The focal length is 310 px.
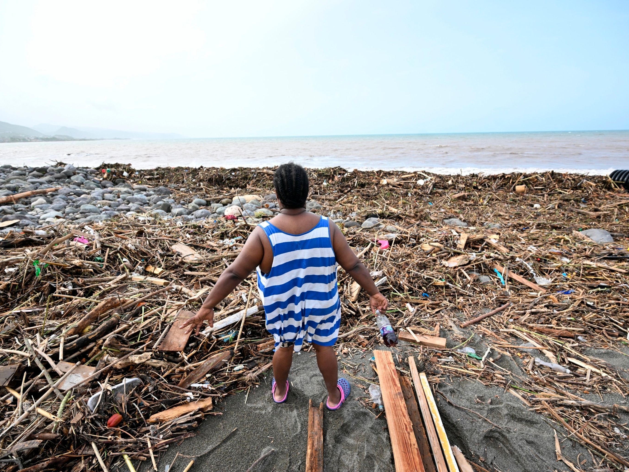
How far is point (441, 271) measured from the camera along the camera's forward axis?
14.1 feet

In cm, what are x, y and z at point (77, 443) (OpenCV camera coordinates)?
(-154, 135, 205)

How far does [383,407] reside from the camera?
2.40 meters

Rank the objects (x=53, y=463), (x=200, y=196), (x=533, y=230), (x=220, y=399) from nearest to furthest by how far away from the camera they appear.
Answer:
1. (x=53, y=463)
2. (x=220, y=399)
3. (x=533, y=230)
4. (x=200, y=196)

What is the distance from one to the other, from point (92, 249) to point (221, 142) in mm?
53612

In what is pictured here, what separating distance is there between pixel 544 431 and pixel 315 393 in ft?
5.53

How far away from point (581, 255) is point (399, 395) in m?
4.23

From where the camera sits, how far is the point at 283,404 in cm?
246

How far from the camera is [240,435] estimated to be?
7.25 ft

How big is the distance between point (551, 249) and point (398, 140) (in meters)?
44.0

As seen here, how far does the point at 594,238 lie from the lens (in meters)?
5.38

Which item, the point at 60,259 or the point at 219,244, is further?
the point at 219,244

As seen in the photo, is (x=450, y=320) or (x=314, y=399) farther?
(x=450, y=320)

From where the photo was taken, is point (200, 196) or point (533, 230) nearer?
point (533, 230)

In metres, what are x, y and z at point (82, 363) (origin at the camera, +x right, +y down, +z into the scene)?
(-1.94, 1.06, 2.63)

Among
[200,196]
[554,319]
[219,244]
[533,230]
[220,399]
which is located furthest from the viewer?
[200,196]

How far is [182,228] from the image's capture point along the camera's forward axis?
5739 millimetres

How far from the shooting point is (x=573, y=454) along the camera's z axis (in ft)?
6.53

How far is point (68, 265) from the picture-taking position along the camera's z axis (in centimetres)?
377

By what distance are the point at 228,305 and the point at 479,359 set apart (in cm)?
262

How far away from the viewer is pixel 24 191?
366 inches

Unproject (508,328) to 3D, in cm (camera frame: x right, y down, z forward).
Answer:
(210, 100, 326)

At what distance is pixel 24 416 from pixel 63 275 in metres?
2.02
